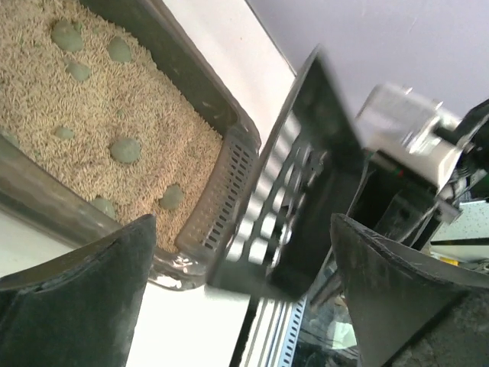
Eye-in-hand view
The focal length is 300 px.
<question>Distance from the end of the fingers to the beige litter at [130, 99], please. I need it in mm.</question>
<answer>Approximately 280mm</answer>
